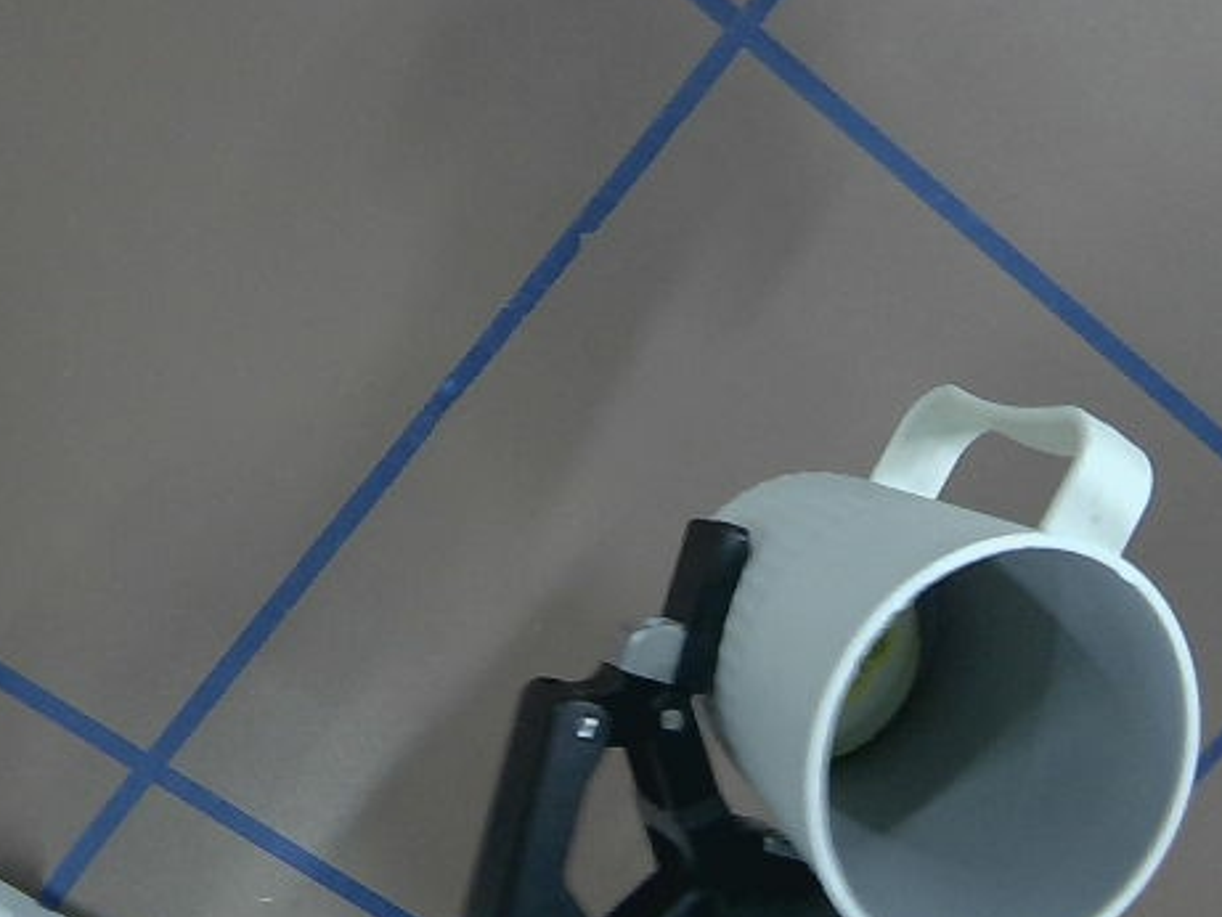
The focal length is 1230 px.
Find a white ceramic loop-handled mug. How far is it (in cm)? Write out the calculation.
Pixel: (1008, 812)
Edges: (725, 737), (1183, 636)
Span in the image = √((1183 - 725)² + (737 - 636)²) = 469 px
Physical span ≈ 9.4 cm
Depth = focal length × physical span / span in the image = 1230 × 9.4 / 469 = 24.7 cm
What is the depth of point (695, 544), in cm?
28.5
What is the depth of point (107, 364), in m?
0.49
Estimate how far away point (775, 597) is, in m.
0.26
